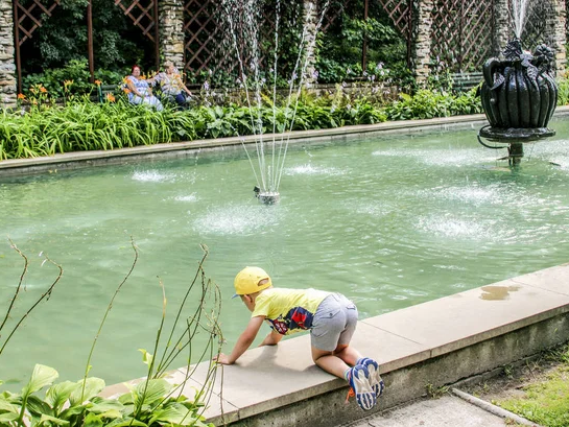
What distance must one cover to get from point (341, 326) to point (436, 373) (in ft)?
2.01

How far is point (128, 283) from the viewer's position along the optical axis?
6.11 m

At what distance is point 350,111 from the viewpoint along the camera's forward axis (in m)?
15.4

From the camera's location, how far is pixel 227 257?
6.81 meters

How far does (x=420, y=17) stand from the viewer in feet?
68.7

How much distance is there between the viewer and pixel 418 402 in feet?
12.7

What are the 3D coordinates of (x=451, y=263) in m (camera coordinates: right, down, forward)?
(1.39, 0.42, 6.52)

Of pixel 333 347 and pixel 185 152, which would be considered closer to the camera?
pixel 333 347

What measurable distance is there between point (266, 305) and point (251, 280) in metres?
0.17

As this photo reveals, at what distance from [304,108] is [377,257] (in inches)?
345

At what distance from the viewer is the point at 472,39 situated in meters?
24.3

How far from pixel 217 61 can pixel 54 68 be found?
158 inches

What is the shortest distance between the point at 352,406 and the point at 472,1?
21004 millimetres

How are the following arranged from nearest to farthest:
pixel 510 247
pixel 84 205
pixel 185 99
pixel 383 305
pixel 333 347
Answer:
pixel 333 347
pixel 383 305
pixel 510 247
pixel 84 205
pixel 185 99

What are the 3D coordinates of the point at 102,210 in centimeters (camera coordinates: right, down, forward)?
(-202, -3, 878)

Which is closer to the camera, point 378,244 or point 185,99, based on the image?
point 378,244

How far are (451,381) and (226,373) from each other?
3.89 feet

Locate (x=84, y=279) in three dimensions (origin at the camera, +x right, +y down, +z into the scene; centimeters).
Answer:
(-159, 52, 627)

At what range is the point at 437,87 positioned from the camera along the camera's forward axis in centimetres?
2065

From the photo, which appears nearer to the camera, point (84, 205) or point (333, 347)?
point (333, 347)

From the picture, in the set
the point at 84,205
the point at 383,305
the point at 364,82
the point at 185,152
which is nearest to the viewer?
the point at 383,305

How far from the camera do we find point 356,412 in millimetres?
3687

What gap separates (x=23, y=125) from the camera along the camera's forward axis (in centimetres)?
1189
